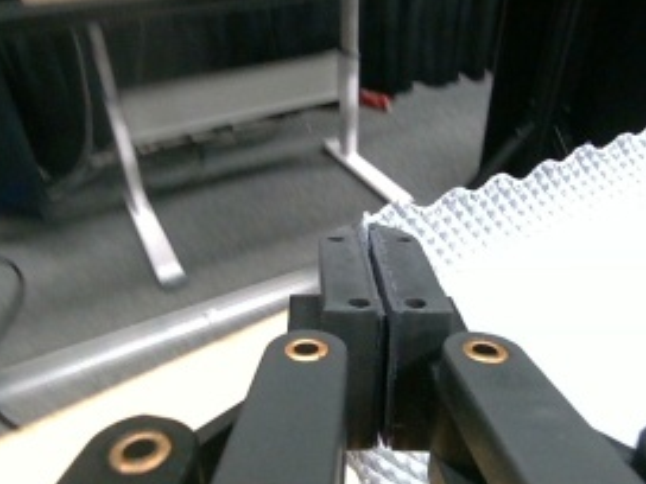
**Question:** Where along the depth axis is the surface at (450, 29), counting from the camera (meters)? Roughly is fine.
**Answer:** roughly 2.3 meters

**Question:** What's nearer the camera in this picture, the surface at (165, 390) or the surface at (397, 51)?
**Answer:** the surface at (165, 390)

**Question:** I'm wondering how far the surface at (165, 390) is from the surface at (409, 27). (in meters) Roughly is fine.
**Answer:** roughly 2.1 meters

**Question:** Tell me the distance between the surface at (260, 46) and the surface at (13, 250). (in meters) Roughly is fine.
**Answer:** roughly 1.1 meters

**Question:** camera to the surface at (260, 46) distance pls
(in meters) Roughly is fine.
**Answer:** roughly 1.9 meters

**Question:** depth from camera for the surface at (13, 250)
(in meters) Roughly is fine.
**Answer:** roughly 1.5 meters

